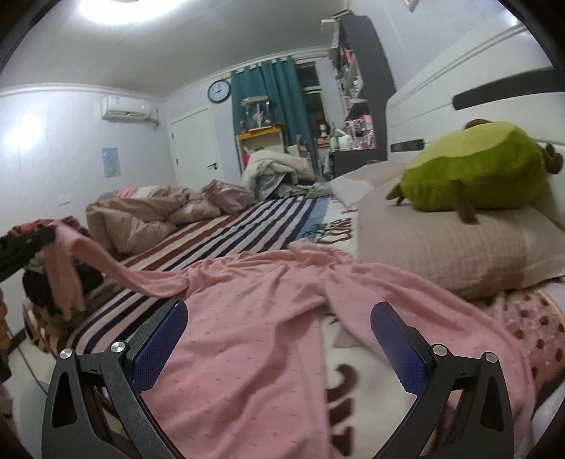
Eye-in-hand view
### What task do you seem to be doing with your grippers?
Spreading out or folding a pink garment

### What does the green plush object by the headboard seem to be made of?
It seems to be made of soft, fuzzy fabric with stuffing inside.

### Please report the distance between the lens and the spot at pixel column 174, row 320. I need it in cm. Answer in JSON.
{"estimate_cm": 9.6}

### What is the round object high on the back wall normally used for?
Telling the time

